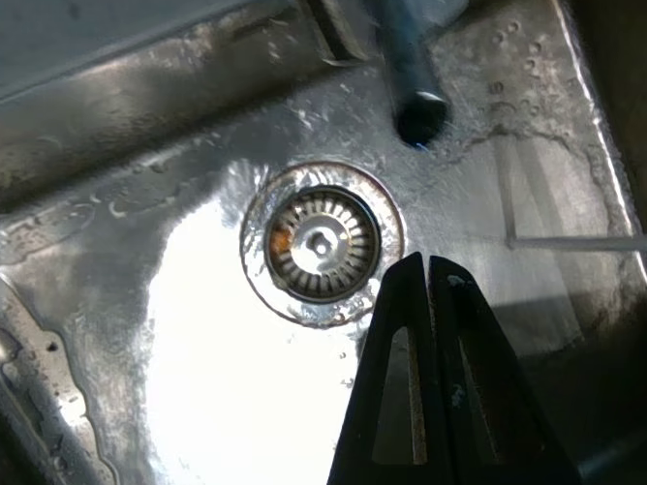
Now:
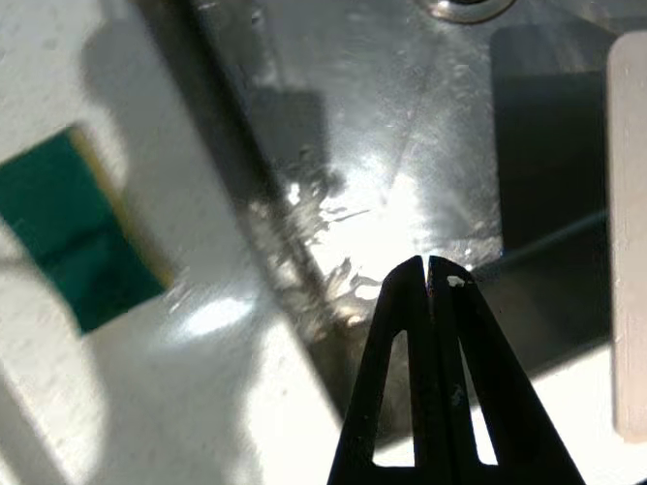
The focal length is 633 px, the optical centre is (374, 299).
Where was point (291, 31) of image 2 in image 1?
[103, 355]
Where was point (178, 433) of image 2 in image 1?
out of view
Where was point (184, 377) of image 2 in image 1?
out of view
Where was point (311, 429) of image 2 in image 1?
out of view
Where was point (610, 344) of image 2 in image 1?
out of view
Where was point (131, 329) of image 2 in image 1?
out of view
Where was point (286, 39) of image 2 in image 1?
[97, 364]
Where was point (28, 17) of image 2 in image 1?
out of view
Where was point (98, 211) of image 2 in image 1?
out of view
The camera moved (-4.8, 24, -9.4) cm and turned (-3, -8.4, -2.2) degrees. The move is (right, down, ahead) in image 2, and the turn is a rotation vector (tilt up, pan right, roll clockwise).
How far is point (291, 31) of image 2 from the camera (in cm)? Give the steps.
In image 1: (103, 355)
Lens distortion: small
Corrected for the turn = (103, 355) rotated by (3, 8.4, 2.2) degrees = (206, 312)
Shift in y = 312 - 31 = 281 px
Pixels from centre = 312 - 299 = 13 px
Depth = (focal length * move down - pixels from centre * move ahead) / shift = (633 * 24 - 13 * (-9.4)) / 281 = (15192 - (-122.2)) / 281 = 15314.2 / 281 = 54.5 cm
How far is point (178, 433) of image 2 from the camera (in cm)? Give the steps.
In image 1: out of view, so can't triangulate
Estimated depth: about 36.8 cm
